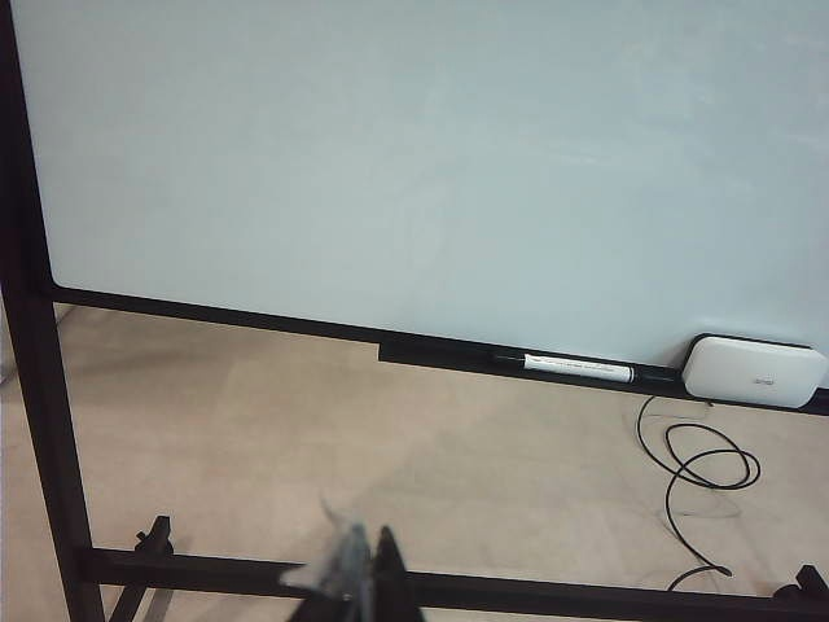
> Determine how far the end effector tips are from the whiteboard at pixel (x=389, y=156).
A) 267mm B) 658mm C) 419mm
C
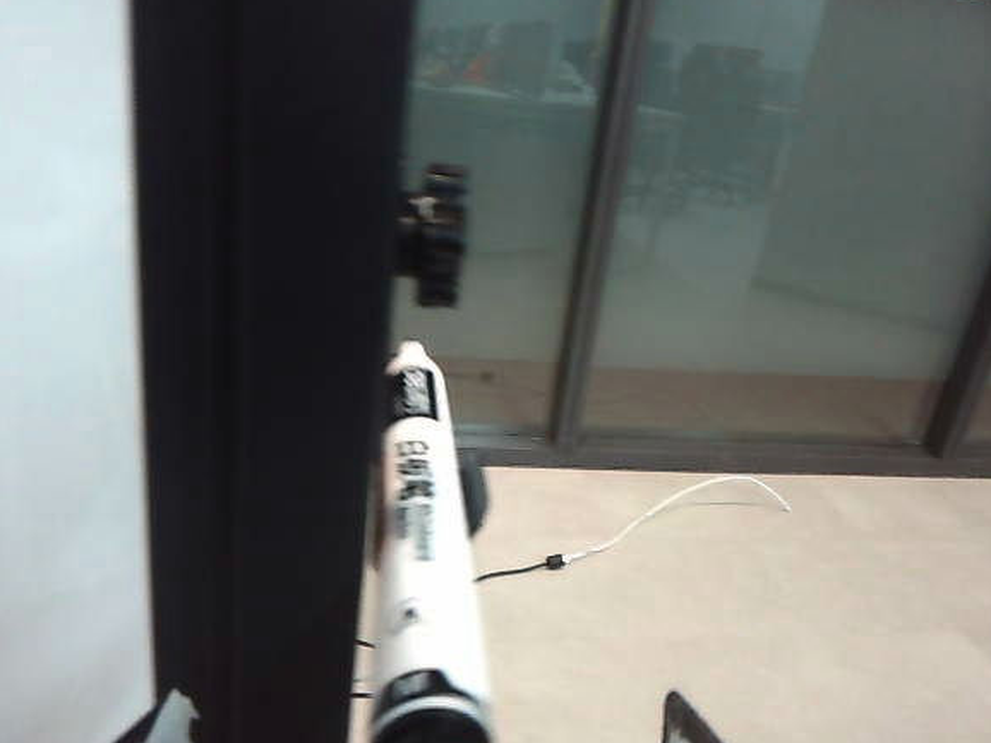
> Determine how far the end effector tips are from the dark frame post at pixel (x=276, y=386).
A) 28mm B) 47mm
B
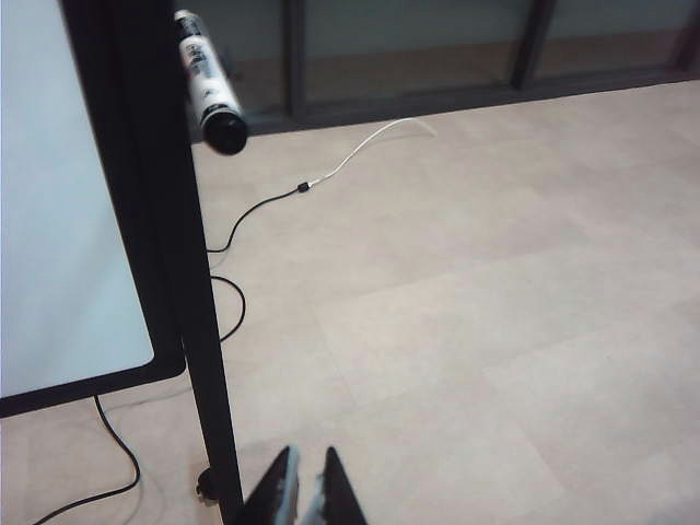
> Determine how far the end effector tips are from the marker pen at pixel (x=208, y=82).
A) 143mm B) 232mm
A
